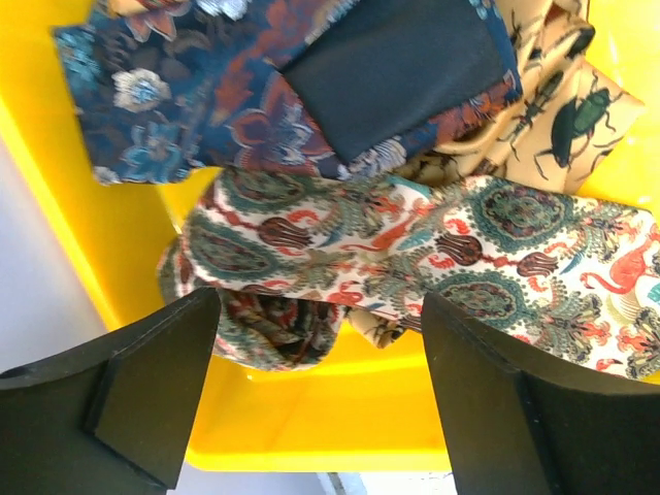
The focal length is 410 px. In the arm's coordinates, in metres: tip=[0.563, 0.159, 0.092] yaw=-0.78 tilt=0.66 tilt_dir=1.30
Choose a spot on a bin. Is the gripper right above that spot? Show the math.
Bin: pixel (356, 413)
Where the gripper would land: (331, 286)
Offset right in the image ≈ 0.007 m
Offset up in the image ≈ -0.074 m
Image right, in the arm's axes = (cos(yaw), sin(yaw)) = (cos(-0.78), sin(-0.78)) = (0.711, -0.703)
Image up, in the arm's axes = (-sin(yaw), cos(yaw)) = (0.703, 0.711)
Move = offset right × image right + offset up × image up = 0.007 × (0.711, -0.703) + (-0.074) × (0.703, 0.711) = (-0.047, -0.058) m
Goal = tip + move = (0.563, 0.159) + (-0.047, -0.058) = (0.516, 0.101) m
Length of the move = √((-0.047)² + (-0.058)²) = 0.075 m
Lined up (within 0.02 m)? 0.075 ≥ 0.02, so no
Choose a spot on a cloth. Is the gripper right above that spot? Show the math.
Cloth: pixel (558, 270)
Where the gripper would land: (331, 286)
Offset right in the image ≈ 0.084 m
Offset up in the image ≈ 0.009 m
Image right, in the arm's axes = (cos(yaw), sin(yaw)) = (cos(-0.78), sin(-0.78)) = (0.711, -0.703)
Image up, in the arm's axes = (-sin(yaw), cos(yaw)) = (0.703, 0.711)
Move = offset right × image right + offset up × image up = 0.084 × (0.711, -0.703) + 0.009 × (0.703, 0.711) = (0.066, -0.053) m
Goal = tip + move = (0.563, 0.159) + (0.066, -0.053) = (0.629, 0.106) m
Length of the move = √(0.066² + (-0.053)²) = 0.085 m
Lined up (within 0.02 m)? 0.085 ≥ 0.02, so no
